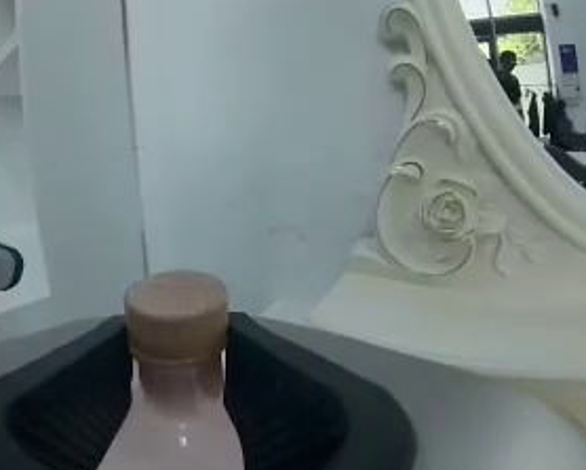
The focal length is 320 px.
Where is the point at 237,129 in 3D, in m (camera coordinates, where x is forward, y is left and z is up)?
(0.510, 0.087, 0.175)

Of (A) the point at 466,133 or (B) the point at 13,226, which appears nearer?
(A) the point at 466,133

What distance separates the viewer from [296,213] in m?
0.51

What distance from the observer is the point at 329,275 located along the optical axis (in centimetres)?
51.0

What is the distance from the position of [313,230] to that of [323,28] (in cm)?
29.4

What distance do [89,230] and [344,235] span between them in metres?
0.49

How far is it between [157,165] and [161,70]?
0.20 m

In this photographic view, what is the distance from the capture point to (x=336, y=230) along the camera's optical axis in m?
0.49

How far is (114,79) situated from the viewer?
0.55 m

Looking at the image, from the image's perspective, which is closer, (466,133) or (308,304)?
(466,133)

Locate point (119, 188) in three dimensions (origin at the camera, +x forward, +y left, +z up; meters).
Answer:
(0.616, 0.373, 0.091)

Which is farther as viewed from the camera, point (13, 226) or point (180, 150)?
point (13, 226)

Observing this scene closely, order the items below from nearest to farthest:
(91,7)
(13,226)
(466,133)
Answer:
(466,133)
(91,7)
(13,226)

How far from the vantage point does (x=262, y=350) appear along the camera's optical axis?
93 millimetres

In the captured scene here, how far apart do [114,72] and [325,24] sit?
1.500ft

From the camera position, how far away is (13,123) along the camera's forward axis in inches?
31.81

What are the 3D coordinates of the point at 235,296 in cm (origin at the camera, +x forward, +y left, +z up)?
(61.5, 10.6, -11.8)

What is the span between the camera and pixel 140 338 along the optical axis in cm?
8.8

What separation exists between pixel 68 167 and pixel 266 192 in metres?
0.38

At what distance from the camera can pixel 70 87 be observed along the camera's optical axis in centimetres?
45.7

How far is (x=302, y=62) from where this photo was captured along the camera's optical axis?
427 millimetres

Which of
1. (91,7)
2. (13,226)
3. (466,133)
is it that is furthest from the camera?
(13,226)

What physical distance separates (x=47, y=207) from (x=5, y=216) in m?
0.70
